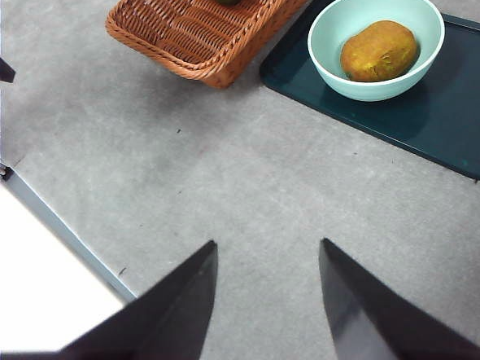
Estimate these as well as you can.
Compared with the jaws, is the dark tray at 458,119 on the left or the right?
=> right
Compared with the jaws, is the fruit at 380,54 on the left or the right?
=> right
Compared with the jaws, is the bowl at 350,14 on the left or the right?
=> right
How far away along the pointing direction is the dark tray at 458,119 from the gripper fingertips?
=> approx. 22.5 centimetres
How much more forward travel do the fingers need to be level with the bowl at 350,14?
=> approx. 30.4 centimetres
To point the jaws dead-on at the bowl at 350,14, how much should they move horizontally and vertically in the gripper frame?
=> 8.5 centimetres right / 7.8 centimetres up
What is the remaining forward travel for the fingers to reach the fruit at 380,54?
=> approx. 24.8 centimetres
